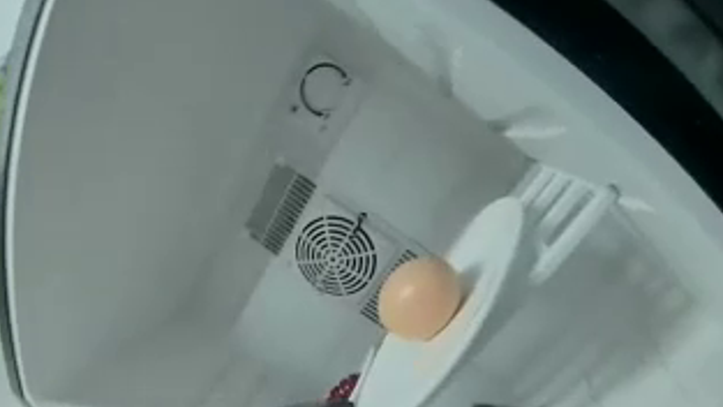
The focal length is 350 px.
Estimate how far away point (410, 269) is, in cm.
18.2
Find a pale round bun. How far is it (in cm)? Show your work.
Position in the image: (419, 294)
Endpoints: (389, 334), (450, 264)
Size in the image = √((450 − 389)² + (334 − 264)²) = 93 px
Actual size ≈ 5.0 cm
Distance = focal length × actual size ÷ size in the image = 350 × 5.0 ÷ 93 = 18.8 cm
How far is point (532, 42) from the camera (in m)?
0.079
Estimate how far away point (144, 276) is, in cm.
27.3
